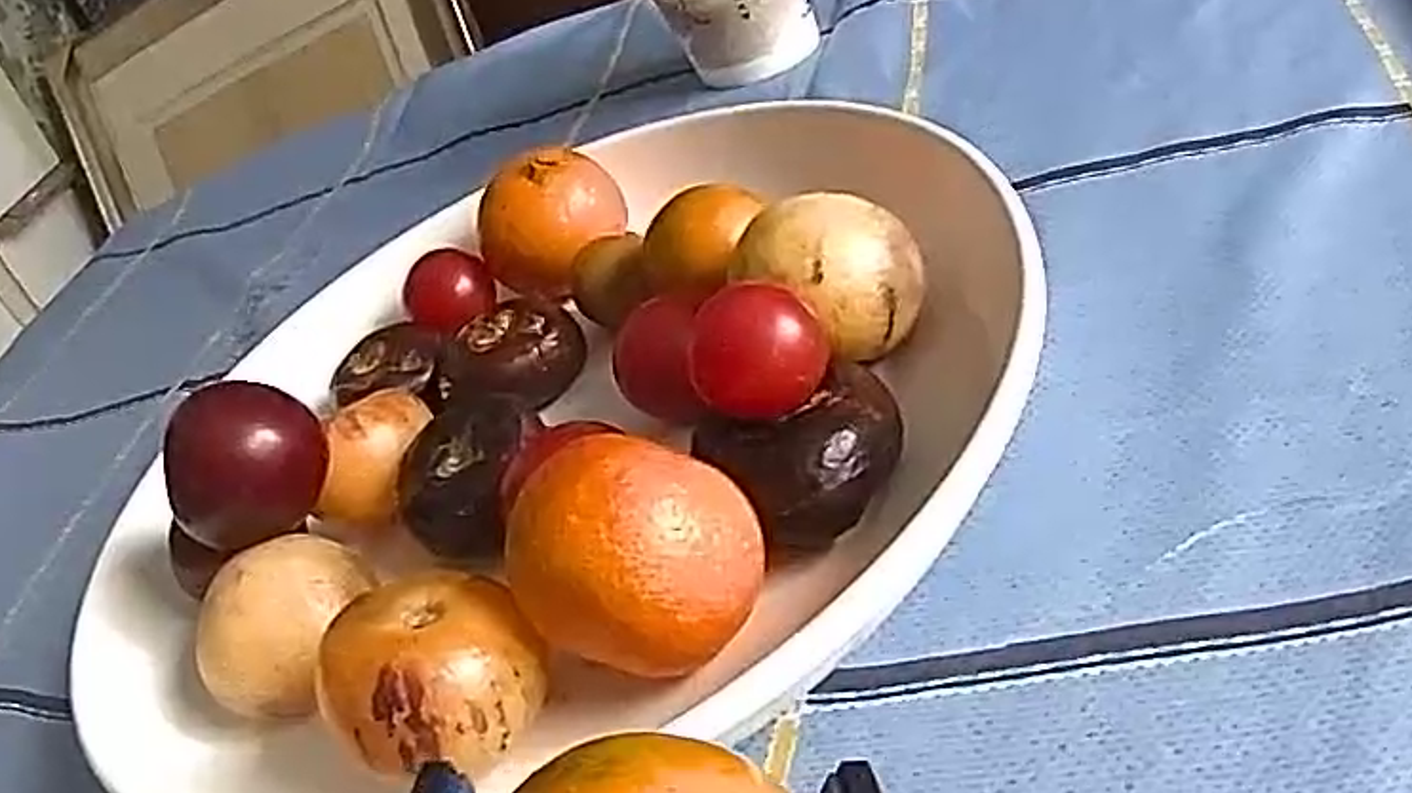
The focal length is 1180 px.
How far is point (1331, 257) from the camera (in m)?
0.24
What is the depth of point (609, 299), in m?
0.31
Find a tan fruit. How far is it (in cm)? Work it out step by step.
Location: (267, 607)
Opposite edges: (230, 711), (313, 537)
Size in the image = sqrt((313 - 230)**2 + (711 - 537)**2) = 193 px
Physical size ~ 4.4 cm
Depth = focal length * physical size / size in the image = 1180 * 4.4 / 193 = 26.9 cm
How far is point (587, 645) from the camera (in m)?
0.21
